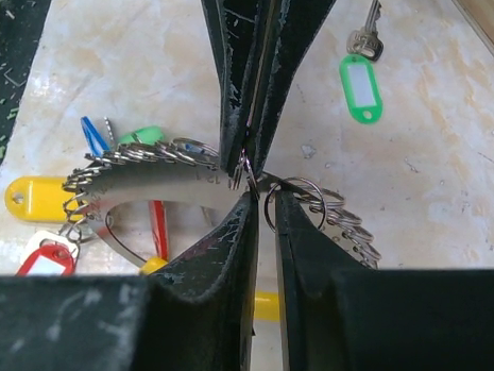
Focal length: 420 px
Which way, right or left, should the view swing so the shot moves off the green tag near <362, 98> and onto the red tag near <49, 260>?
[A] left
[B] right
A
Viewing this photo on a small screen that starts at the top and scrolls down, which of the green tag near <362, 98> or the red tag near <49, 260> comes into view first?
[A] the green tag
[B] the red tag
A
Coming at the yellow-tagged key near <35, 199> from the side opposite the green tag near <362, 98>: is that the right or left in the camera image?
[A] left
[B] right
A
